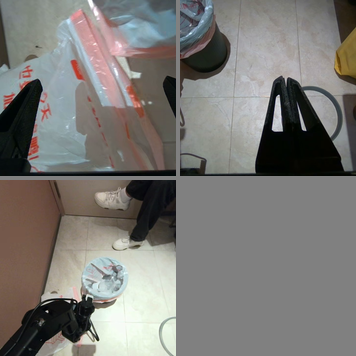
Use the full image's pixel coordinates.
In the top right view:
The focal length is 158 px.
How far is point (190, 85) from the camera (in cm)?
72.2
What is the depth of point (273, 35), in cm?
78.8
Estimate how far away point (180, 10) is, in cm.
53.1
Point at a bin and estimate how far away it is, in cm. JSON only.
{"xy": [205, 55], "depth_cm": 61.4}
